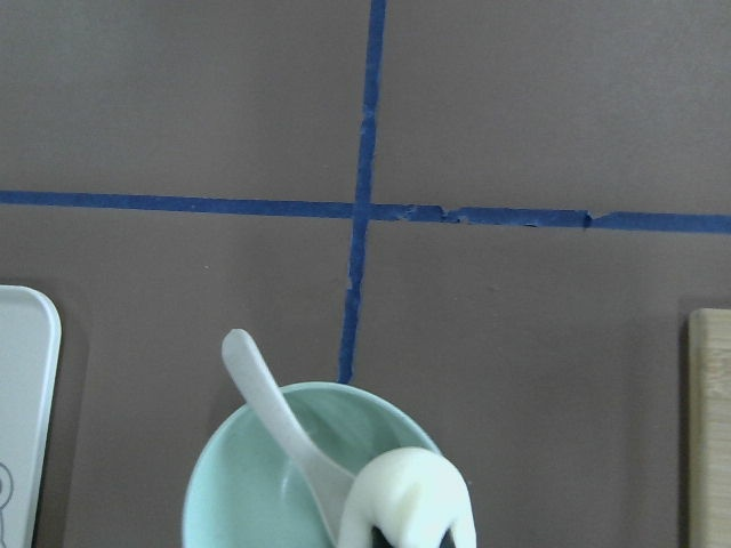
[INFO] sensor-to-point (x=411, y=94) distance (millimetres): 324
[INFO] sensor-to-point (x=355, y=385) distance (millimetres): 305
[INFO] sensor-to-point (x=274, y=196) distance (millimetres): 335
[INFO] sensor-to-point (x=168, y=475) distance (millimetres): 324
